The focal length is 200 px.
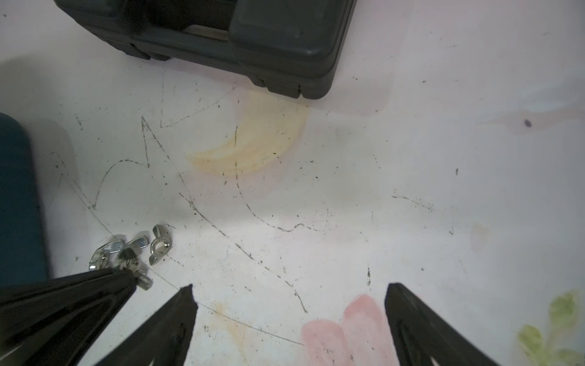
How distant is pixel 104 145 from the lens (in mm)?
214

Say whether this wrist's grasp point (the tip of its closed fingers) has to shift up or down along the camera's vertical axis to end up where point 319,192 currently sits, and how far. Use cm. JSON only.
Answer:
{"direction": "up", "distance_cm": 4.0}

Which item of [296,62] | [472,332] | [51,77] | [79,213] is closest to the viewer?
[296,62]

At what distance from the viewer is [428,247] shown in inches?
6.32

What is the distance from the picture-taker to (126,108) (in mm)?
214

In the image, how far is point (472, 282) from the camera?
0.154 m

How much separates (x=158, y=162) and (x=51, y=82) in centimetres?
16.8

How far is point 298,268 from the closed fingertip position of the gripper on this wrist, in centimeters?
8.2

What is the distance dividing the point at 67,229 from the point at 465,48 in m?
0.408

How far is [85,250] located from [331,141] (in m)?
0.264

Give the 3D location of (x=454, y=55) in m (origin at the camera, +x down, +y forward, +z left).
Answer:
(-0.095, 0.170, -0.138)

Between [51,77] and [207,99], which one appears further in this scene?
[51,77]

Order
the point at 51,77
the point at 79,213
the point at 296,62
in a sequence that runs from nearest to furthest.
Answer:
the point at 296,62
the point at 79,213
the point at 51,77

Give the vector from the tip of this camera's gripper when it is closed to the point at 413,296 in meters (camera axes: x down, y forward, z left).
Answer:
(-0.006, -0.012, -0.050)

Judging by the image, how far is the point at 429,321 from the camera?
7.0 cm

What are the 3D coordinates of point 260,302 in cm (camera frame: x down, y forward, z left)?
(9.9, 17.6, 2.5)

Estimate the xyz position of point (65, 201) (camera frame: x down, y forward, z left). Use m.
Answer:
(0.022, 0.216, 0.236)

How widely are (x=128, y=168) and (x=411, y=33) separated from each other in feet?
0.956

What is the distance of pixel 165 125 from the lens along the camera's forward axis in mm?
206

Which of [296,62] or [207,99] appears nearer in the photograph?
[296,62]

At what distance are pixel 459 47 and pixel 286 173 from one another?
174 mm

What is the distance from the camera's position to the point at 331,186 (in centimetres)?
17.6

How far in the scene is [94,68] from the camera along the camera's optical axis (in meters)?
0.225

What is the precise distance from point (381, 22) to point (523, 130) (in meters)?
0.139

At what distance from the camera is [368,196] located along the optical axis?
17.1cm

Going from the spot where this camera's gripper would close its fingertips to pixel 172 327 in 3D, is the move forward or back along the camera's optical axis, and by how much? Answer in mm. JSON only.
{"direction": "back", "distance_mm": 17}
